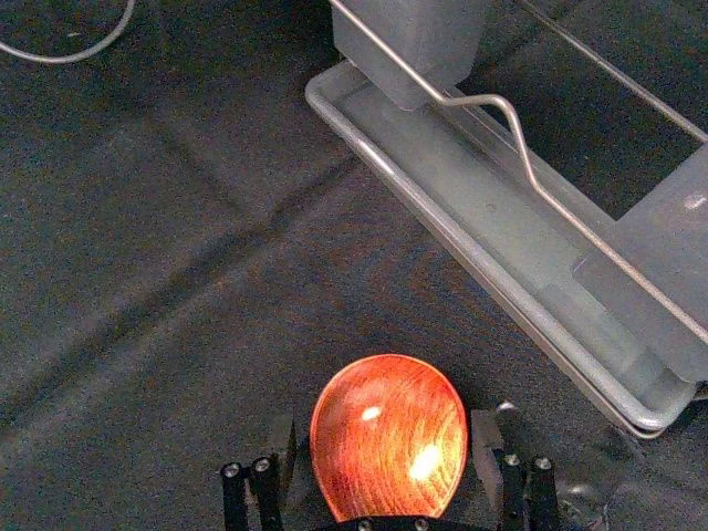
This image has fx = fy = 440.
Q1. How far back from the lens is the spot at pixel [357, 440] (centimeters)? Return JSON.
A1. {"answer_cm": 17.5}

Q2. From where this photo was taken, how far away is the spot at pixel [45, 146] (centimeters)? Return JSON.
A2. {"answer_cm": 24.7}

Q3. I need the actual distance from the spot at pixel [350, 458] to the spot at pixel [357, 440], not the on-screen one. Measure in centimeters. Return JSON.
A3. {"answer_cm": 0.7}

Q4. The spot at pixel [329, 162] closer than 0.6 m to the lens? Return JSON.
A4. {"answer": true}

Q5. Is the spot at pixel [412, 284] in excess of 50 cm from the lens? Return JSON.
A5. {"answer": false}

